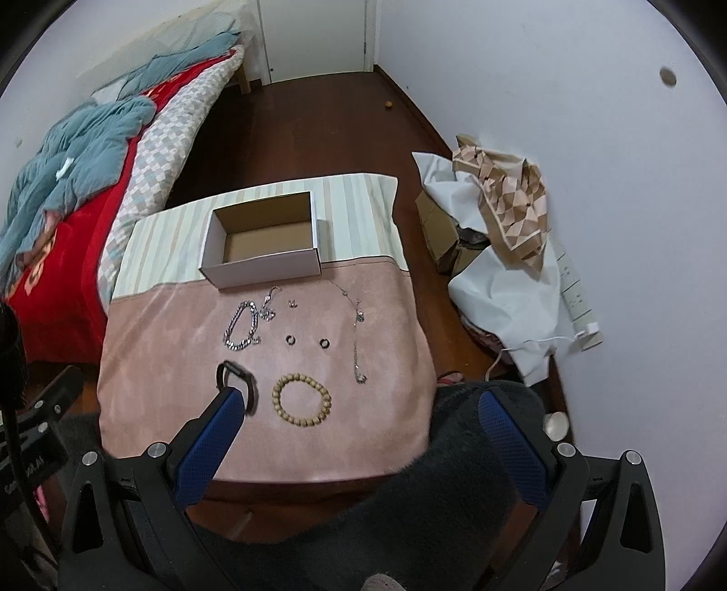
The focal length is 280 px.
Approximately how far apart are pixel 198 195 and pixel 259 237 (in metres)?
1.002

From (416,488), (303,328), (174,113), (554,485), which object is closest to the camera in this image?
(554,485)

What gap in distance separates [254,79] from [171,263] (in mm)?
2243

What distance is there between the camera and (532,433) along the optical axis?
0.071 m

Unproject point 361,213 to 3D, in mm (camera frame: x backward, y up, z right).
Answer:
(-495, 174, 0)

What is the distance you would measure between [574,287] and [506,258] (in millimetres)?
225

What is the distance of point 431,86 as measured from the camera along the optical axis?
1.089m

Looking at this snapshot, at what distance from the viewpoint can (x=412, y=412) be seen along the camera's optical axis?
1.189 ft

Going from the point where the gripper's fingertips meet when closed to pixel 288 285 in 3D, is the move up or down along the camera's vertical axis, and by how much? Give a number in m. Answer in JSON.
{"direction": "up", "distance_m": 0.073}

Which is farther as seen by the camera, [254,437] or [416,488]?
[254,437]

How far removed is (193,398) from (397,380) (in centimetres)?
31.0

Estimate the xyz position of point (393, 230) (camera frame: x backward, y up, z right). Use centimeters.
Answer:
(-53.8, 15.4, 6.3)

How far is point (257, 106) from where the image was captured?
4.965 feet

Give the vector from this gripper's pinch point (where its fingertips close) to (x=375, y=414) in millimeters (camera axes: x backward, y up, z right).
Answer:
(-230, -107, 17)

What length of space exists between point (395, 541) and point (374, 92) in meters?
2.257

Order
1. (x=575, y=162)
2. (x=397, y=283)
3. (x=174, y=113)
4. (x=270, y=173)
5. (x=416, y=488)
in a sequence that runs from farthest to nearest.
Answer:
(x=270, y=173) → (x=174, y=113) → (x=575, y=162) → (x=397, y=283) → (x=416, y=488)

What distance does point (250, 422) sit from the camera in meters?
0.349

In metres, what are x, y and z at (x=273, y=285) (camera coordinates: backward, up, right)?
(-0.434, 0.037, -0.141)

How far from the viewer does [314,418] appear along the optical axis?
13.83 inches

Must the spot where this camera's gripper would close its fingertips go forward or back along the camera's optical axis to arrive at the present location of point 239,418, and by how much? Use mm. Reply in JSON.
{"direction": "back", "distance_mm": 29}

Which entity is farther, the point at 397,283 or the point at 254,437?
the point at 397,283

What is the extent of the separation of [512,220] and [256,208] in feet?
2.230

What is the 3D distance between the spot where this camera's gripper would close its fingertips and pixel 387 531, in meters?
0.231

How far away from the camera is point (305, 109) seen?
1.457 m

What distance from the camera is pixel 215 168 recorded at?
1.215 meters

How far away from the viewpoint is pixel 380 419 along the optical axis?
356mm
